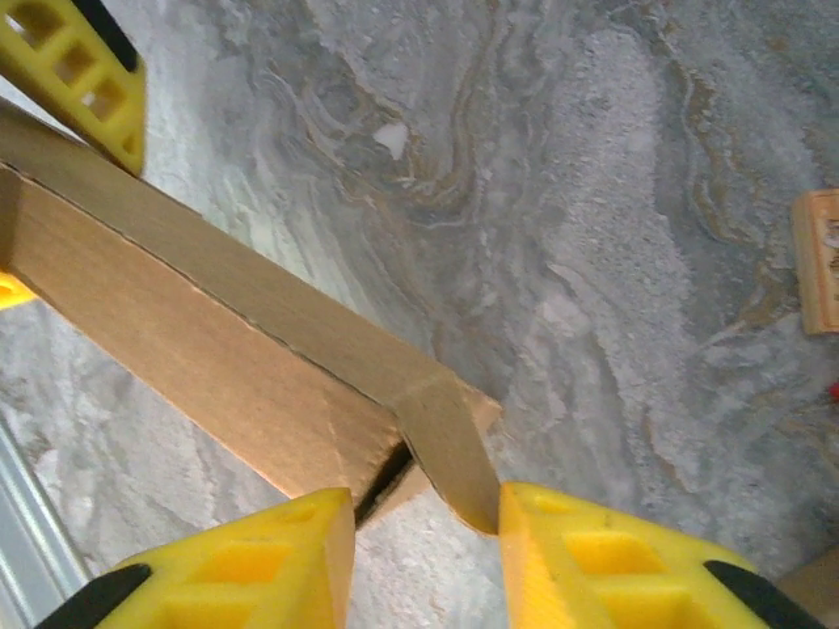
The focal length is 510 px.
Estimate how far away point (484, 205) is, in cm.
26.2
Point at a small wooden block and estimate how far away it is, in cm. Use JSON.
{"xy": [816, 262], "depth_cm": 20.9}
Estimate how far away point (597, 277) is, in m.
0.243
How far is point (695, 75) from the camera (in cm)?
24.6
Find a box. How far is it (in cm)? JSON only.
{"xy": [198, 329], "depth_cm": 10.5}
